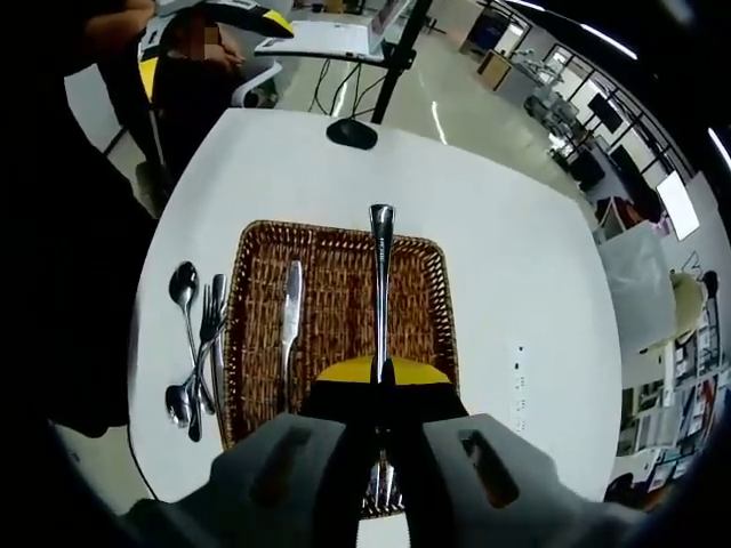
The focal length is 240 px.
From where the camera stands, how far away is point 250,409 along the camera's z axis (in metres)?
0.203

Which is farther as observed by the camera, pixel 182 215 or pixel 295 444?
pixel 182 215

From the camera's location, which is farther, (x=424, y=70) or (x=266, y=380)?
(x=424, y=70)

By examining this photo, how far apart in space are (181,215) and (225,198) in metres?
0.081

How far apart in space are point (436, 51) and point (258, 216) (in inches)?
225.29

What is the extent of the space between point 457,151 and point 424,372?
1.812 ft

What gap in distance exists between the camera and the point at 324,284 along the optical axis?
0.980ft

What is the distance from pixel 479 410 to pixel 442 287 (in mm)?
198

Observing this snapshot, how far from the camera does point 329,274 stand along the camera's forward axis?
1.006ft

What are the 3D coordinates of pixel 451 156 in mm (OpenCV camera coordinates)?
(171, -226, 504)

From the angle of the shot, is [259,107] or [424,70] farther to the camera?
[424,70]

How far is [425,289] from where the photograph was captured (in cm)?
33.3

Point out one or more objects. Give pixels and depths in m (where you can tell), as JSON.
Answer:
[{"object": "white table", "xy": [514, 263], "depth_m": 0.417}, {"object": "fork", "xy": [380, 285]}, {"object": "wicker tray", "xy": [436, 306], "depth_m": 0.308}]

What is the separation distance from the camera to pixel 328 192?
36.8cm

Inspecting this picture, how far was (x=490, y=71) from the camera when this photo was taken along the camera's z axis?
3218 mm

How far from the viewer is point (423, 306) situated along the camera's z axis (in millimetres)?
321

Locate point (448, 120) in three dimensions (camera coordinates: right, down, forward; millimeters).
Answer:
(761, -1445, 2221)

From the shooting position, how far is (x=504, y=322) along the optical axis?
1.157 feet
